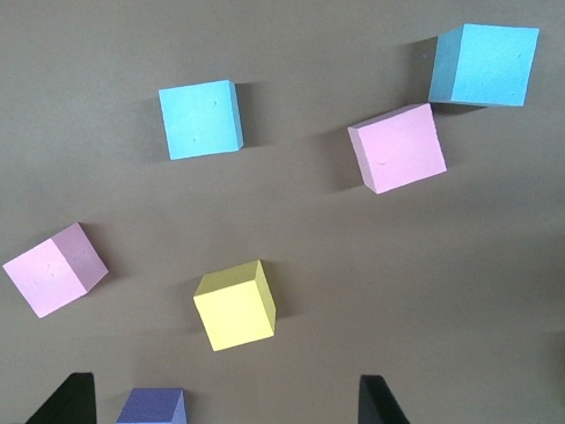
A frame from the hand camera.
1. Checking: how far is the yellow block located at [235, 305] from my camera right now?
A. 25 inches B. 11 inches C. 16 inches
C
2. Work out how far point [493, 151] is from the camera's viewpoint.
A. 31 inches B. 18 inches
B
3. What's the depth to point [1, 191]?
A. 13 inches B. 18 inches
B
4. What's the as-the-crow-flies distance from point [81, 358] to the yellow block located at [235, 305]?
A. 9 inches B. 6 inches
A
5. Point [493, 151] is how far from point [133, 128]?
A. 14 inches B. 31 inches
A
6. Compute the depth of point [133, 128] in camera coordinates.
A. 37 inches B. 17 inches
B
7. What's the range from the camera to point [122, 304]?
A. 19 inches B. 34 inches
A
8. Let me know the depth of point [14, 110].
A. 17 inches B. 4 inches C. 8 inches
A
